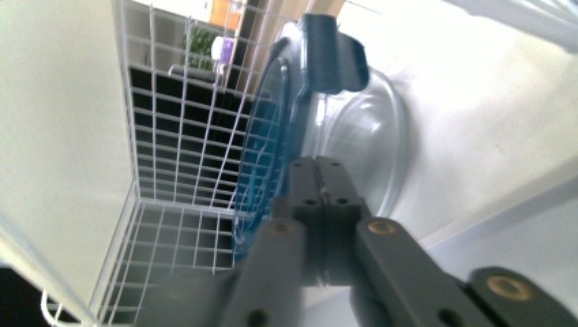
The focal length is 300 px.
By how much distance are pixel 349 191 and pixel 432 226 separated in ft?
0.202

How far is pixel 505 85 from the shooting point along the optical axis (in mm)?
107

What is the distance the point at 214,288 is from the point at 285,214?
0.100ft

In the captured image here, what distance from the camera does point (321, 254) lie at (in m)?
0.082

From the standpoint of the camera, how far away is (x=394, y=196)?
6.11 inches

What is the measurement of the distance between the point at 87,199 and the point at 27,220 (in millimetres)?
85

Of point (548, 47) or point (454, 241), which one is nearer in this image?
point (548, 47)

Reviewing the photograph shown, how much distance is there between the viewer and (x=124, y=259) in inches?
14.73

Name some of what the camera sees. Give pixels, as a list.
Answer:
- glass wall (368, 128)

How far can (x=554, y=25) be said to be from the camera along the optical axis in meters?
0.094

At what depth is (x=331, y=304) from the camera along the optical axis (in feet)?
0.700

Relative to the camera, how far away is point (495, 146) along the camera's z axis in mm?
106

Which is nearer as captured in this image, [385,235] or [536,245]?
[385,235]

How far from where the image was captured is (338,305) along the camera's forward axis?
0.204 meters

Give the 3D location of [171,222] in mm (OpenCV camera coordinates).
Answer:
(-166, 85, 419)

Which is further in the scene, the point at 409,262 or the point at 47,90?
the point at 47,90

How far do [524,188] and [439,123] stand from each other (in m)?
0.047

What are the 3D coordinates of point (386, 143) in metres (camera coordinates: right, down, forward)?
(0.056, -0.011, 0.170)
